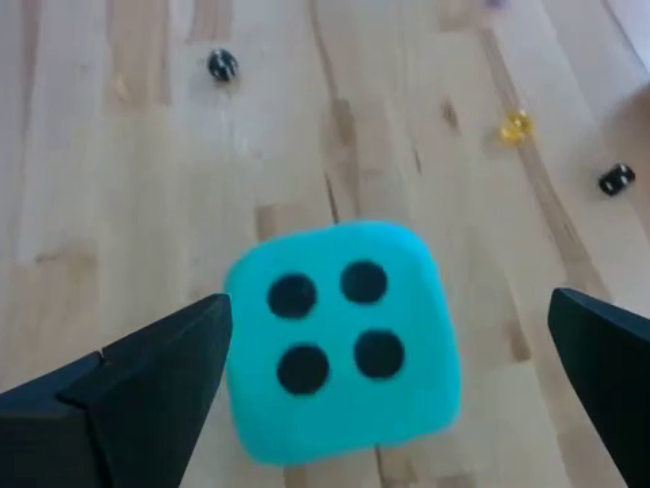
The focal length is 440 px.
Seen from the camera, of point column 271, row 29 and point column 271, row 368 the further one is point column 271, row 29.
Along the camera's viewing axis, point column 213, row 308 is 0.10 m out.
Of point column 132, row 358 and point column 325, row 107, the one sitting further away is point column 325, row 107.
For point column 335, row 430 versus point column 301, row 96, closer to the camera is point column 335, row 430.
